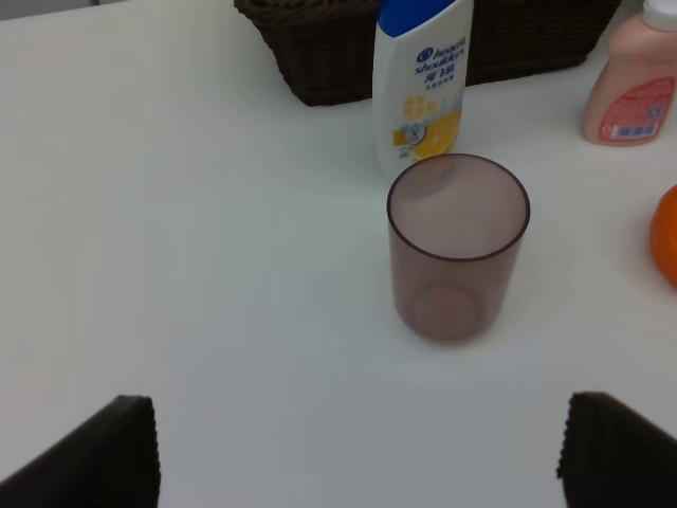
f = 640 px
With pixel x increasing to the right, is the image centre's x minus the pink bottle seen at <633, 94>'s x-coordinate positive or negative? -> Negative.
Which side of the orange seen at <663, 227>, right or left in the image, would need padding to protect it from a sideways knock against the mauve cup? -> Left.
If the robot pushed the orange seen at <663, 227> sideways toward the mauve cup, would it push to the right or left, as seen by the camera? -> Left.
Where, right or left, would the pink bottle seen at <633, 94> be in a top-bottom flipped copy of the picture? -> Right.
